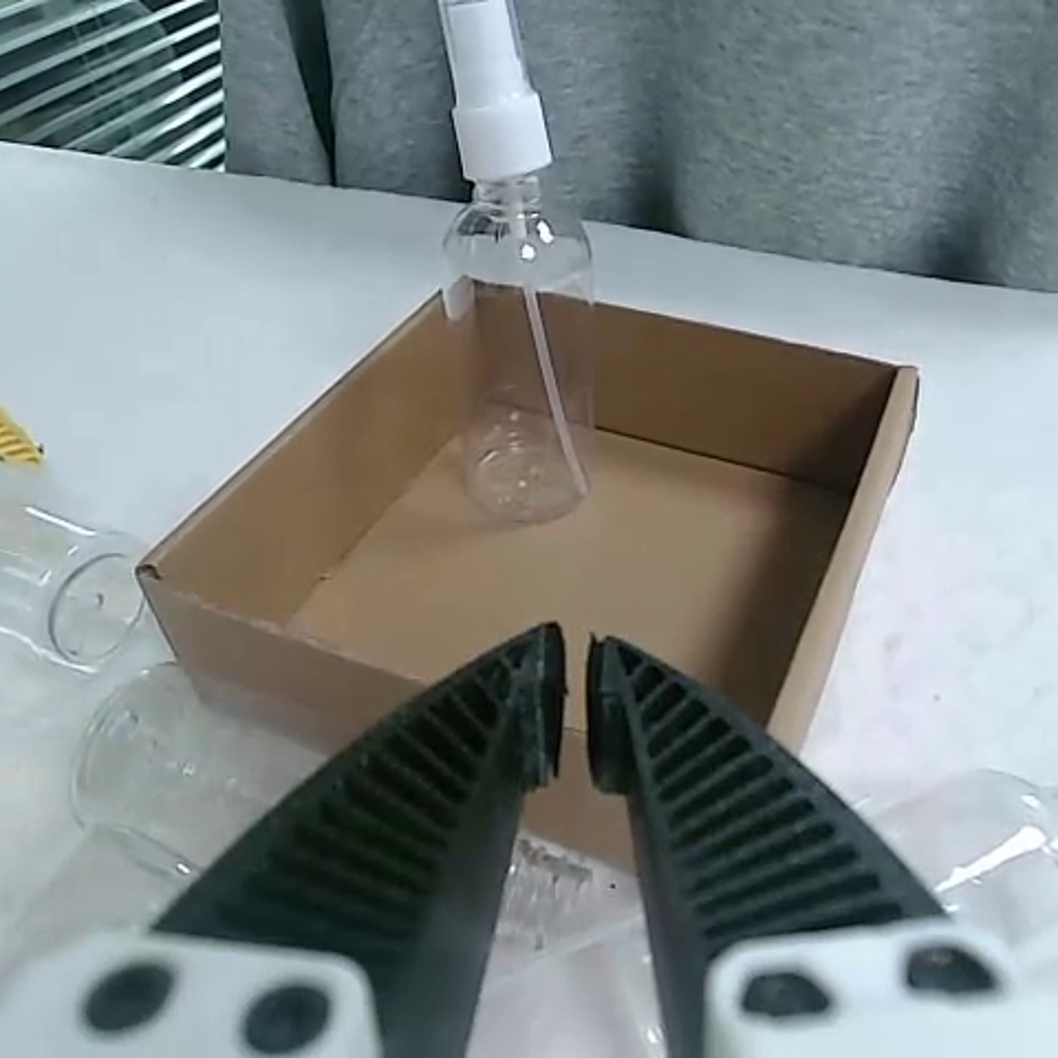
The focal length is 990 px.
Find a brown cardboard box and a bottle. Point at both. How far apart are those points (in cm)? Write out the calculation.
Brown cardboard box: pixel (340, 574), depth ≈ 29.1 cm
Bottle: pixel (516, 247), depth ≈ 25.7 cm
Offset across the image ≈ 10.2 cm
Depth offset = 29.1 - 25.7 = 3.4 cm
Total distance = √(offset across the image² + depth offset²) = √(10.2² + 3.4²) = 10.8 cm
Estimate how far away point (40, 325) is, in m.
0.404
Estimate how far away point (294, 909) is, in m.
0.085
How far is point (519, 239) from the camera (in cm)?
25.6
